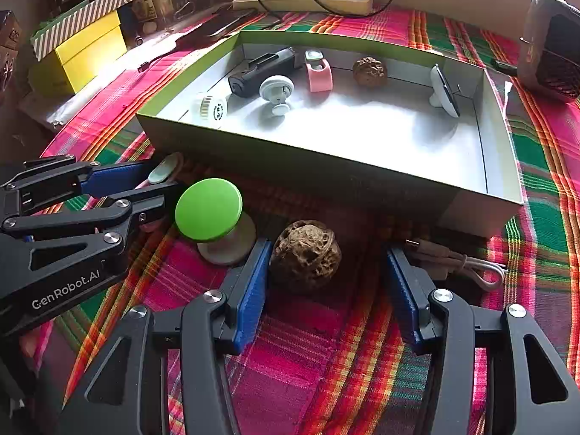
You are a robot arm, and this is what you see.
Suppose the picture is mirrored top-to-bottom. Is the green-topped knob then to the right or left of the walnut?
Left.

If a tape measure were stretched from the walnut to the green-topped knob, which way would it unroll in the image, left or right?
Left.

